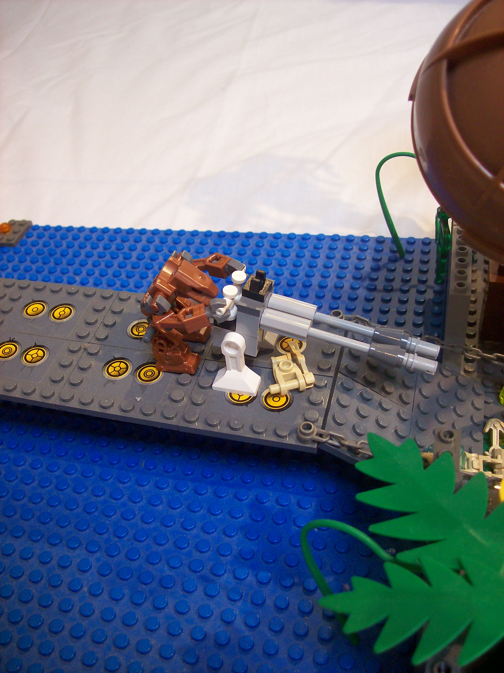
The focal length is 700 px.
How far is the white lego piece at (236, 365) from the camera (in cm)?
24.2
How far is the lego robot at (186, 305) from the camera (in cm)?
24.9
